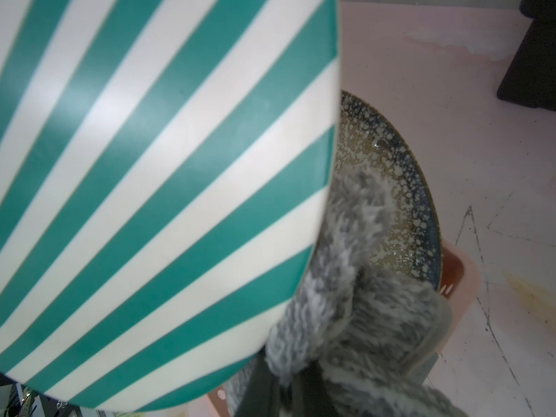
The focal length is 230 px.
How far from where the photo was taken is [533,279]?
0.21 meters

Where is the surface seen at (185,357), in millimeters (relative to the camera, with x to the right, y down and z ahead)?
(-35, 53, 90)

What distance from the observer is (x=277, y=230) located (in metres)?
0.06

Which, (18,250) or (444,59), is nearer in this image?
(18,250)

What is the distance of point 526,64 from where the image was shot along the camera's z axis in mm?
233

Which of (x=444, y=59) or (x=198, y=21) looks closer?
(x=198, y=21)

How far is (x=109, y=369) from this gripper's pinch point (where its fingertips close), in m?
0.07

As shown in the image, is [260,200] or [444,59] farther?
[444,59]

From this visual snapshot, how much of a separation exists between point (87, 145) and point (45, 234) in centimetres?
4.3

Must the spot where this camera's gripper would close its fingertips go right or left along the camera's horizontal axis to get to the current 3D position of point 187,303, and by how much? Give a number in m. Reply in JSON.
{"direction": "left", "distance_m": 0.033}

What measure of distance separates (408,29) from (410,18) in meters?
0.02

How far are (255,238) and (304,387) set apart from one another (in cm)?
3.9

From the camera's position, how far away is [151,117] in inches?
2.29

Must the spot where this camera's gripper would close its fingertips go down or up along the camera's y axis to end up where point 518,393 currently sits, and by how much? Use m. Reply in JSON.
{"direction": "down", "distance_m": 0.091}

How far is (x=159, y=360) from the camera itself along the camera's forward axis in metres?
0.09

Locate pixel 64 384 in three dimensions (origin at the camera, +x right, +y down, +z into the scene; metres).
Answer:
(-0.103, 0.079, 0.115)

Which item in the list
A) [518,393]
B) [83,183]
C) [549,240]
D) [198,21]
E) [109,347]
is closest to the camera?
[198,21]

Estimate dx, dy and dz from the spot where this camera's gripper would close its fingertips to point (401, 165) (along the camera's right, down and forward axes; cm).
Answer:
(9.0, -7.9, 7.6)

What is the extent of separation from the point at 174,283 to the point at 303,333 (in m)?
0.04

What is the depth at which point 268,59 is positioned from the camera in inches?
1.91

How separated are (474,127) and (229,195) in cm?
33.1

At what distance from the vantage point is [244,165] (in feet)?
0.19

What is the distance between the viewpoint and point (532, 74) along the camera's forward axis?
229 mm

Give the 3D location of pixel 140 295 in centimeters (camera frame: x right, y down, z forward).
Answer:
(-5.0, 3.0, 8.6)

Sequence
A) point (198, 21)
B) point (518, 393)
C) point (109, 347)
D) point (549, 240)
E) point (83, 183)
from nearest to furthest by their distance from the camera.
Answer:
point (198, 21) < point (83, 183) < point (109, 347) < point (518, 393) < point (549, 240)

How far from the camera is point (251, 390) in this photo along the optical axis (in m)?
0.06

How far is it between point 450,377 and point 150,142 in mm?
282
